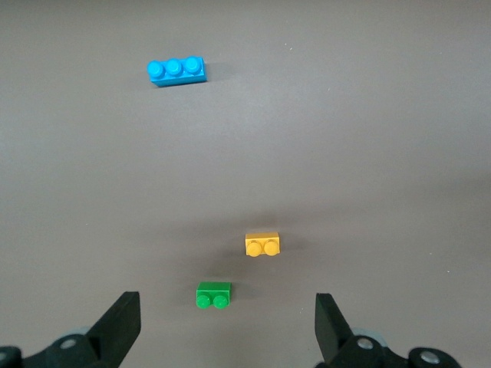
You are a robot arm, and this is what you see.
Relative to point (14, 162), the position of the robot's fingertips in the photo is lower.
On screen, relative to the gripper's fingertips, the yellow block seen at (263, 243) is higher.
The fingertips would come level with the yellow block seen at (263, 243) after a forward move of 39 cm.
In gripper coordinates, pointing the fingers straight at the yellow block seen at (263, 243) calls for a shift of 4 cm right and 8 cm down.
